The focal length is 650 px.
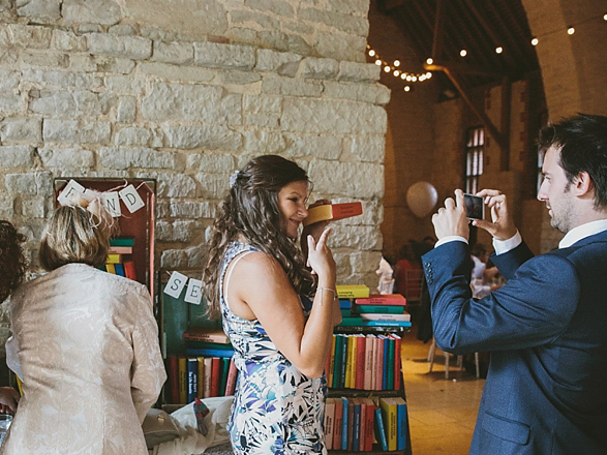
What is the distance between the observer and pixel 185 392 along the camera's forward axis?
2.81 meters

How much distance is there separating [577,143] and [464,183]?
15217mm

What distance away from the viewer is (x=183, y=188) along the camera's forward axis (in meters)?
3.40

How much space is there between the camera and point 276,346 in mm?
1910

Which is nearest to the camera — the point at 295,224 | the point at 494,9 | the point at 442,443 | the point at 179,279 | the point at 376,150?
the point at 295,224

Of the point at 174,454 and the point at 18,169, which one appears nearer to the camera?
the point at 174,454

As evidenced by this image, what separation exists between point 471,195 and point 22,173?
7.30 ft

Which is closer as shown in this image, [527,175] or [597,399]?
[597,399]

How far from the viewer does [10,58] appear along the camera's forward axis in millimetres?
3094

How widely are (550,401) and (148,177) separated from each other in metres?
2.33

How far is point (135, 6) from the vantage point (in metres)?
3.36

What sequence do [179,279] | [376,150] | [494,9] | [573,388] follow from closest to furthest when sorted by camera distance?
[573,388] → [179,279] → [376,150] → [494,9]

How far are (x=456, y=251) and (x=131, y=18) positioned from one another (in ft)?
7.82

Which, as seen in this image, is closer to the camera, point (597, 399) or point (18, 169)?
point (597, 399)

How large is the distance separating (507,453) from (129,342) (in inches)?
42.5

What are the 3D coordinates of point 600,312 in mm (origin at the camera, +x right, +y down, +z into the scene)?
(699, 204, 1576)

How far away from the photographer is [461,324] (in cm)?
159

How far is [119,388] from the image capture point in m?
1.87

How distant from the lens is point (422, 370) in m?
7.51

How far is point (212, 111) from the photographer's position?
3451 millimetres

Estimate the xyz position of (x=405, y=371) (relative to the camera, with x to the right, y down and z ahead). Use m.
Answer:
(1.16, 1.65, 7.42)

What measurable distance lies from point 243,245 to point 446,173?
15246mm

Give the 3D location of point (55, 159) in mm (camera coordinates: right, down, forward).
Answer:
(-1241, -338, 3174)
